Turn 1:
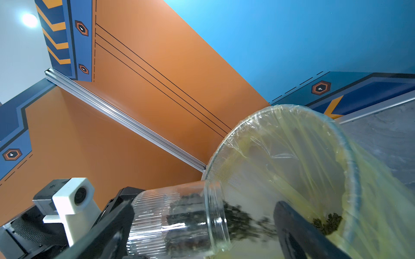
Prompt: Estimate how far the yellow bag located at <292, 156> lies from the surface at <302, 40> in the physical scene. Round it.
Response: About 26 centimeters

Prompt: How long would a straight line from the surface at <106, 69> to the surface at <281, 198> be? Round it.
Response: About 74 centimeters

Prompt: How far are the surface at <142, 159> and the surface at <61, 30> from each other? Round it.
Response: About 59 centimeters

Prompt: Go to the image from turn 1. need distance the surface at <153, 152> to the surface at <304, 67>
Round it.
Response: About 78 centimeters

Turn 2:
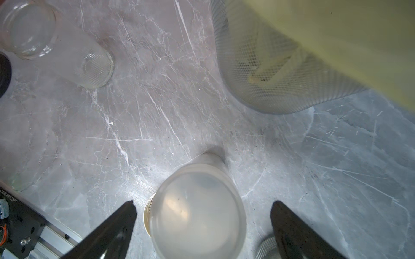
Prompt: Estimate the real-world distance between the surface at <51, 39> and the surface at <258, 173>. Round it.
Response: About 36 centimeters

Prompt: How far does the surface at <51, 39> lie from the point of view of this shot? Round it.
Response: About 20 centimeters

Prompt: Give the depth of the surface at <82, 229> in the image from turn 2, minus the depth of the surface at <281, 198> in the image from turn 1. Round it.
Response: -8 centimeters

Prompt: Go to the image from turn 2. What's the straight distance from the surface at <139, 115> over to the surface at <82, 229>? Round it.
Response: About 22 centimeters

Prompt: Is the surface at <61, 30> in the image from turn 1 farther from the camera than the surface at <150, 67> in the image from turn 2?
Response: Yes

